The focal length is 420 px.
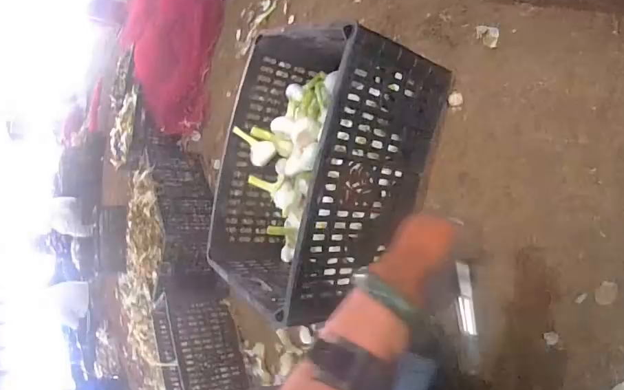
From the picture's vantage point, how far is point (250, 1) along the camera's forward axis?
138.6 centimetres

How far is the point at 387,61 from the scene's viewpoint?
58.2 cm

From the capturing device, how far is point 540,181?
0.527m

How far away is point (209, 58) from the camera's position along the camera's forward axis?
1.659 metres

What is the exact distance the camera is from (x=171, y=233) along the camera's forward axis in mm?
1258

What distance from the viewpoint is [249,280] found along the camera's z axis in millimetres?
716

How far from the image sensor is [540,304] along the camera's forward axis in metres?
0.519

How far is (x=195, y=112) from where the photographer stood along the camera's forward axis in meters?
1.697
